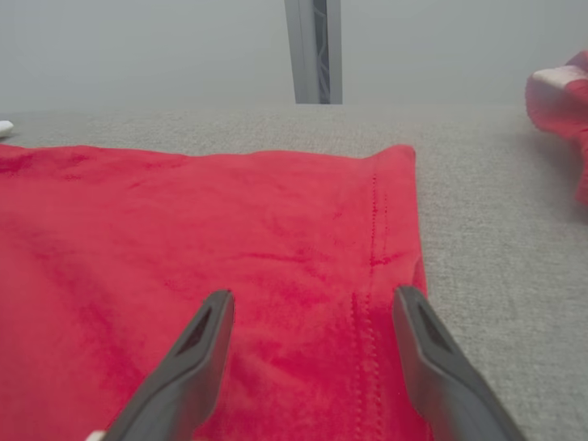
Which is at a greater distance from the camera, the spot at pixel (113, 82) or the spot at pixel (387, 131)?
spot at pixel (113, 82)

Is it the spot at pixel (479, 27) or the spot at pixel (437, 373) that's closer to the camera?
spot at pixel (437, 373)

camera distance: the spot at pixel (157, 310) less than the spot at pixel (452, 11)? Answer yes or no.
yes

